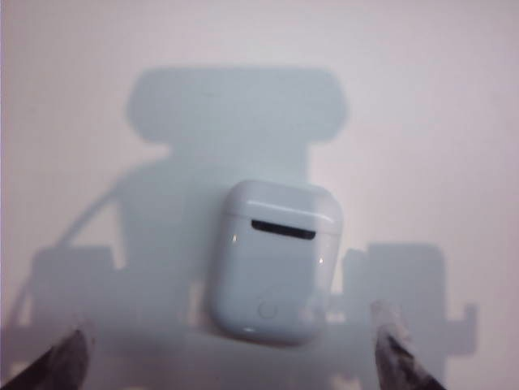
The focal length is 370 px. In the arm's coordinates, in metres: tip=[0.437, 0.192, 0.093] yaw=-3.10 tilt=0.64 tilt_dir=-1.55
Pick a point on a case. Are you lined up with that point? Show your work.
Case: at (276, 260)
Going straight down, the gripper lands at: (236, 313)
Offset right in the picture ≈ 0.012 m
Offset up in the picture ≈ 0.018 m
Picture right, in the arm's axes = (cos(yaw), sin(yaw)) = (cos(-3.10), sin(-3.10)) = (-0.999, -0.042)
Picture up, in the arm's axes = (-sin(yaw), cos(yaw)) = (0.042, -0.999)
Move = offset right · picture right + offset up · picture up = 0.012 · (-0.999, -0.042) + 0.018 · (0.042, -0.999) = (-0.011, -0.018) m
New position = tip + move = (0.437, 0.192) + (-0.011, -0.018) = (0.426, 0.174) m
Length of the move = √((-0.011)² + (-0.018)²) = 0.021 m
Lined up (within 0.02 m)? 0.021 ≥ 0.02, so no
